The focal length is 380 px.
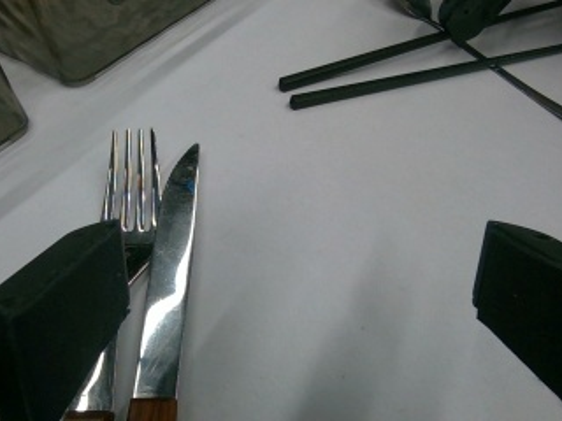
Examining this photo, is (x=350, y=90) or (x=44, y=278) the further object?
(x=350, y=90)

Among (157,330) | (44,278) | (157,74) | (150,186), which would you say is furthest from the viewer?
(157,74)

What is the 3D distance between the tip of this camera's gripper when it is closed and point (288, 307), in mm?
37

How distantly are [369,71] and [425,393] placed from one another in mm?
181

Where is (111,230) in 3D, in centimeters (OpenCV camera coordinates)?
(-3.7, 0.4, 8.3)

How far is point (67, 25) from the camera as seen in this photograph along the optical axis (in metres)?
0.176

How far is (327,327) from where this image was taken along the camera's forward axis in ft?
0.443

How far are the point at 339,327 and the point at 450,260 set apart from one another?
5.7 cm

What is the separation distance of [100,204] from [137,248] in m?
0.031

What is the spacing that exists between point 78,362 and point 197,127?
137 mm

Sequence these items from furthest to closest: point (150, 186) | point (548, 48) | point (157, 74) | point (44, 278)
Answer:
point (548, 48) > point (157, 74) > point (150, 186) > point (44, 278)

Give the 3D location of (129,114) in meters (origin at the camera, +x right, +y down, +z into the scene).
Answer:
(-0.077, -0.048, 0.190)

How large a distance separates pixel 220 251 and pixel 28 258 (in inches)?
2.80

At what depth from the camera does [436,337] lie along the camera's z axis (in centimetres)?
13.7

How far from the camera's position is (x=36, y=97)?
191 millimetres

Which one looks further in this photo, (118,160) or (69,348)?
(118,160)

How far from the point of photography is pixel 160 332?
0.123 metres

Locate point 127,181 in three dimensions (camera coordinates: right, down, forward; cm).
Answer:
(-6.6, -1.2, 16.0)

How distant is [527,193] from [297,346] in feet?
0.443

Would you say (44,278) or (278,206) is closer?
(44,278)

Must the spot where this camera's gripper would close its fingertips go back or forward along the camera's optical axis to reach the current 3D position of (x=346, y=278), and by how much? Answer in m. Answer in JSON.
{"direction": "forward", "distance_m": 0.034}

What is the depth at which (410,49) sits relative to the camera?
0.240 meters

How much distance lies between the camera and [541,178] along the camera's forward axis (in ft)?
0.627

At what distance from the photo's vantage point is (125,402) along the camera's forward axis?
0.114m

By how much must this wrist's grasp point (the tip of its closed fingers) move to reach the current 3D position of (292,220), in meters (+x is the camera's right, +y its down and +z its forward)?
(-0.001, -0.003, 0.048)

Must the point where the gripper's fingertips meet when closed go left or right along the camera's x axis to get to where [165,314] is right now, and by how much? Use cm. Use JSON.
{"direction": "left", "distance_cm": 4.4}

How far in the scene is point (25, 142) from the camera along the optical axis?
6.76 inches
